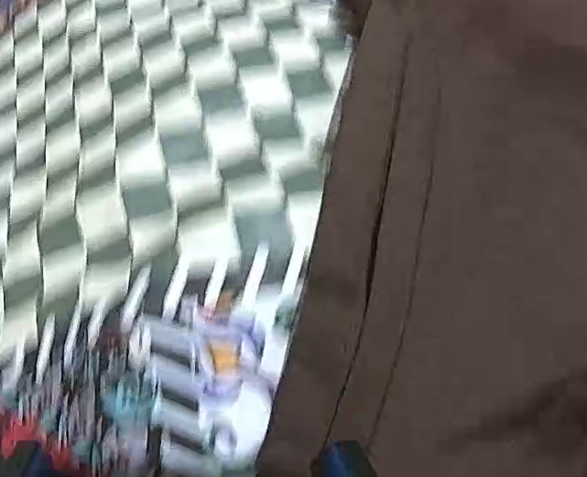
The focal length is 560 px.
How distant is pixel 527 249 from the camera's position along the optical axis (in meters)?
0.15

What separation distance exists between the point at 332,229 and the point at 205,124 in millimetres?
55

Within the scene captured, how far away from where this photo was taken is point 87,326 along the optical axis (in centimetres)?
13.3

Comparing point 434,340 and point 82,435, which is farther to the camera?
point 434,340

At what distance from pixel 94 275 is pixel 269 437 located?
6.6cm

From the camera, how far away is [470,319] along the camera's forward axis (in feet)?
0.47

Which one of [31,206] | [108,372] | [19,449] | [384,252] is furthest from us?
[31,206]

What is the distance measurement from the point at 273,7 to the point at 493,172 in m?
0.10

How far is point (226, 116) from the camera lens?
17.4cm

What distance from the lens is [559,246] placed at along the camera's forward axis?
15.3 cm

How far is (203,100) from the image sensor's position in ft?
0.58

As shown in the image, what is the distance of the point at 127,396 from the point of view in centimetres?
11.8

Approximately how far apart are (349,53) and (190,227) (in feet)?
0.29

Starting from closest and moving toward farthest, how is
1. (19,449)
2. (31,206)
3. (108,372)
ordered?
(19,449)
(108,372)
(31,206)

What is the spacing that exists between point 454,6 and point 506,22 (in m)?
0.02

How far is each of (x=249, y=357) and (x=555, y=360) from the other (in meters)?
0.08

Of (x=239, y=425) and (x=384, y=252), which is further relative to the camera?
(x=384, y=252)

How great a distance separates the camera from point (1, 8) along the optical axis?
0.26 metres

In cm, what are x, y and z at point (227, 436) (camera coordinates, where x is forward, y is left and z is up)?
(12.1, 1.4, -4.5)

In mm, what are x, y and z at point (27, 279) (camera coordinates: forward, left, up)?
(154, 79, -11)

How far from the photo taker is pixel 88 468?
110mm

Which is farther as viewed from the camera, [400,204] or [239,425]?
[400,204]

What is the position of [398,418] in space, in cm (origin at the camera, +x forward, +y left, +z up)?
(13.0, -2.7, -4.3)
